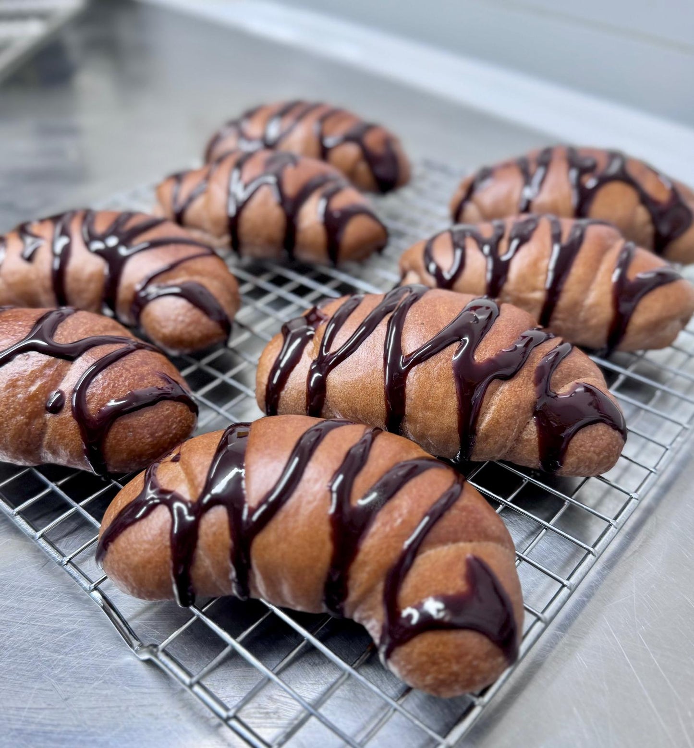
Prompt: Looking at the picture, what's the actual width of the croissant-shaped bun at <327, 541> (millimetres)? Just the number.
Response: 54

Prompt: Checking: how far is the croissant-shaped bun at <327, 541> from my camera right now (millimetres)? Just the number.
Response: 297

